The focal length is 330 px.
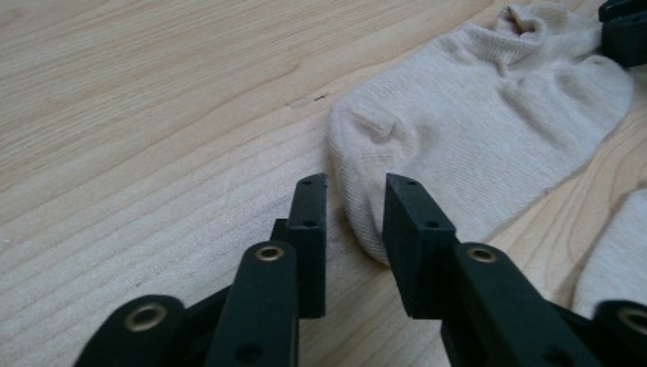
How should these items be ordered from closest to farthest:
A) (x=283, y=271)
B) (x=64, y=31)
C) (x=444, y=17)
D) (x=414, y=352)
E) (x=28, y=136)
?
(x=283, y=271)
(x=414, y=352)
(x=28, y=136)
(x=64, y=31)
(x=444, y=17)

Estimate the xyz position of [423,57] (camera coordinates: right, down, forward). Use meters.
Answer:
(0.048, -0.060, 0.158)

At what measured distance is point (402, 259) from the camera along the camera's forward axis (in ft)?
0.262

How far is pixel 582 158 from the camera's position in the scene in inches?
5.37

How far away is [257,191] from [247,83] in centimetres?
5.3

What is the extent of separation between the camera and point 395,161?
11.4 centimetres

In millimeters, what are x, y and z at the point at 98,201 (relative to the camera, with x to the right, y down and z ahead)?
(-77, 6, 112)

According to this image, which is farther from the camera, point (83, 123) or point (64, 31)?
point (64, 31)

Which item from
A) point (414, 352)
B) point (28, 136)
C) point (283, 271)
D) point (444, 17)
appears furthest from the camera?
point (444, 17)

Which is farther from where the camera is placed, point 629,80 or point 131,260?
point 629,80

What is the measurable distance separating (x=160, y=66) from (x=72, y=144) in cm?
4.8

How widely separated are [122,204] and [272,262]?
75 mm

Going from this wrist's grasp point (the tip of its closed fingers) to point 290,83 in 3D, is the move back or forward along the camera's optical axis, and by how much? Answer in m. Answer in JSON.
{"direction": "forward", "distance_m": 0.032}

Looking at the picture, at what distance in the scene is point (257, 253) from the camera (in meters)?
0.068

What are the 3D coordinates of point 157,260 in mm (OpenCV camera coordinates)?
(-52, 24, 104)

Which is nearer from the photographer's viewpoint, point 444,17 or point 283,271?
point 283,271

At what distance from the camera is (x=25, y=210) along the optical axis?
108 mm

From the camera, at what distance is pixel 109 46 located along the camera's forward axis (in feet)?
0.482

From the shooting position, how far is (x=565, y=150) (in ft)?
0.449

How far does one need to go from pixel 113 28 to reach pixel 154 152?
76 mm

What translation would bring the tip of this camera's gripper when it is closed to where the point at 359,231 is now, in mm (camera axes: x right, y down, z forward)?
(1, 7, -13)

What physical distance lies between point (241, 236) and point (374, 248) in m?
0.044

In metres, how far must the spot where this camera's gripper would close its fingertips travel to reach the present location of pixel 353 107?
0.037

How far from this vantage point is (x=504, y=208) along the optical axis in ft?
0.398

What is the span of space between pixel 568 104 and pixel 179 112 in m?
0.171

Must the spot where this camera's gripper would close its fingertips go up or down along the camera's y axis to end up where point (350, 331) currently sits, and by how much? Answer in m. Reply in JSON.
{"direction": "down", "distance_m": 0.037}

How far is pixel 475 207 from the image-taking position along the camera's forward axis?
0.105 m
